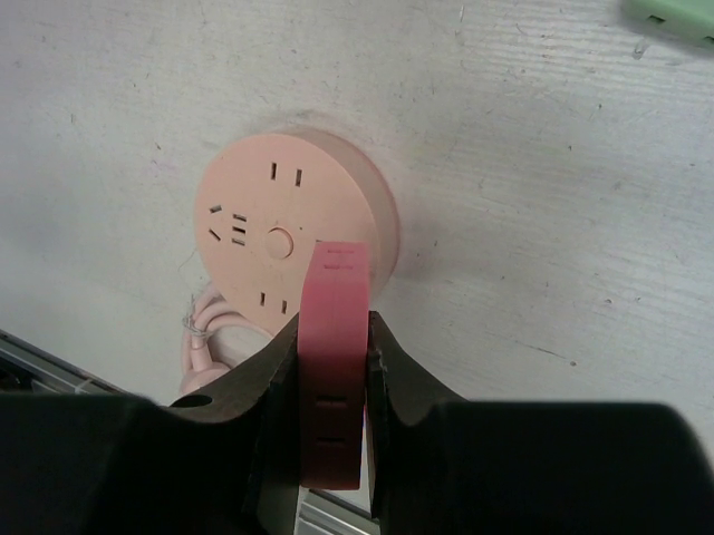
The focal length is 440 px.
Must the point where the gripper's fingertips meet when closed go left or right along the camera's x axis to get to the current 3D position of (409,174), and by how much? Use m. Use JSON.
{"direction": "right", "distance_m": 0.031}

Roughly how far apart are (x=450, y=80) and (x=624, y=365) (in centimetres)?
14.8

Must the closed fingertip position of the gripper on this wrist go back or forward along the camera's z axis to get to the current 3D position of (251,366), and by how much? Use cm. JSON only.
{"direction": "back", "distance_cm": 5.4}

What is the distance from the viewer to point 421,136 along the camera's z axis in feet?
0.64

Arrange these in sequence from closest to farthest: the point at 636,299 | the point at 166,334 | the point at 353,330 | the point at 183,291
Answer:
1. the point at 353,330
2. the point at 636,299
3. the point at 183,291
4. the point at 166,334

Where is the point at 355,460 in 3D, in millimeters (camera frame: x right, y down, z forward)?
(-1, 46, 108)

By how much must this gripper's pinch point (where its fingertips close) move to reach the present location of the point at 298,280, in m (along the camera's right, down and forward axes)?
(-0.022, -0.014, 0.062)

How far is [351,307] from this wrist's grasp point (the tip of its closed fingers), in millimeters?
47

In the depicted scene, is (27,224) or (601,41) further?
(27,224)

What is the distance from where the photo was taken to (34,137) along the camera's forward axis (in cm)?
28.6

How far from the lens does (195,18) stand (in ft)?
0.70

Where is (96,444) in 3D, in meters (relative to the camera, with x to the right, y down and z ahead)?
(-0.019, 0.013, 0.032)

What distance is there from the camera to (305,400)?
10.8 cm

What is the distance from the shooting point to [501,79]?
0.576 ft

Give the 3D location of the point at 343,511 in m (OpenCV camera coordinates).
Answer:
(-0.010, 0.166, 0.304)

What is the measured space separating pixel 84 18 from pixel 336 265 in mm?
234

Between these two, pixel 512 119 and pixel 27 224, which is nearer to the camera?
pixel 512 119

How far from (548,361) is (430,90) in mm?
137

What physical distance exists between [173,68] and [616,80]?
0.684 feet

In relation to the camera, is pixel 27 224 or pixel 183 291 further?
pixel 27 224

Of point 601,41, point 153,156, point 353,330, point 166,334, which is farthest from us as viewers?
point 166,334

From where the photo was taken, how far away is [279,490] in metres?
0.07

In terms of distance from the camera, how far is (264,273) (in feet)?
0.71

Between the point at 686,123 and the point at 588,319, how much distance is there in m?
0.09

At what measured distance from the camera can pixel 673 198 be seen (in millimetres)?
168

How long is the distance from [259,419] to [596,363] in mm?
189

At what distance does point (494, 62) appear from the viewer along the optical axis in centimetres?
17.4
